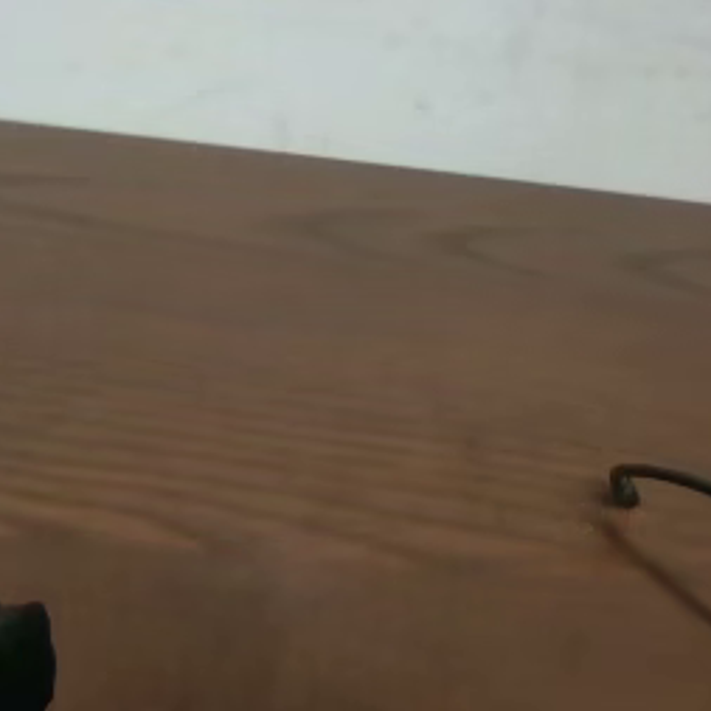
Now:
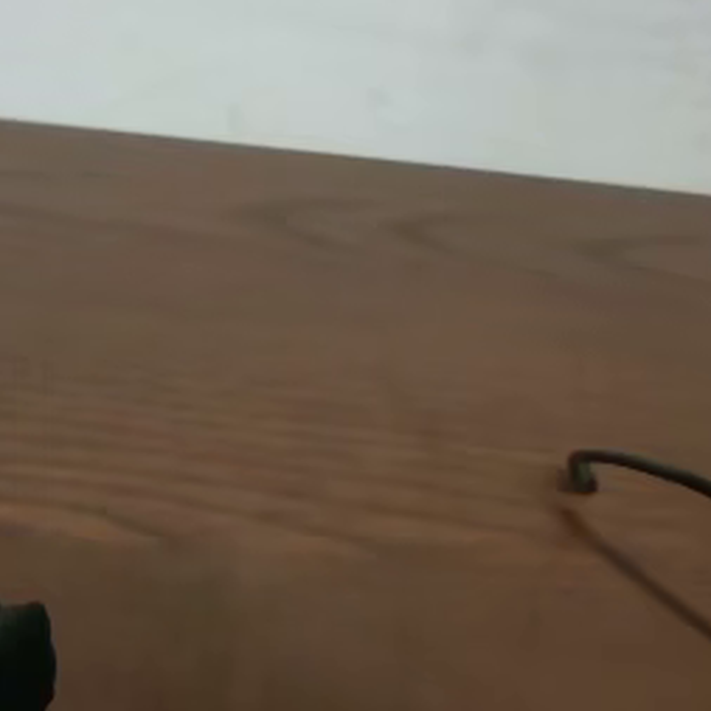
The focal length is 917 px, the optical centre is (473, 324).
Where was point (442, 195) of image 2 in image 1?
[484, 206]
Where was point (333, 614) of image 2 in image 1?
[374, 622]
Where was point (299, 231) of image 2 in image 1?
[342, 240]
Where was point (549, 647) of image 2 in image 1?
[590, 661]
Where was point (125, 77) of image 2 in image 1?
[173, 86]
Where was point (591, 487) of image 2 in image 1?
[633, 501]
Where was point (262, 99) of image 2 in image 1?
[307, 109]
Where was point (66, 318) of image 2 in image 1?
[114, 323]
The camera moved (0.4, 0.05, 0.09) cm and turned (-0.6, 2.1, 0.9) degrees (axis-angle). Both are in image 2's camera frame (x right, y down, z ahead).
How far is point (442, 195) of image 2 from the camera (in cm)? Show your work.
In image 1: (484, 206)
Lens distortion: small
Without the rotation = (484, 206) rotated by (0.6, -2.1, -0.9) degrees = (448, 196)
Disparity in x = 448 - 442 = 6 px, too small to triangulate
Estimated depth ≈ 57.8 cm
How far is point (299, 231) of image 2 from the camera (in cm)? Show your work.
In image 1: (342, 240)
Lens distortion: small
Without the rotation = (342, 240) rotated by (0.6, -2.1, -0.9) degrees = (306, 232)
Disparity in x = 306 - 299 = 7 px, too small to triangulate
Estimated depth ≈ 51.0 cm
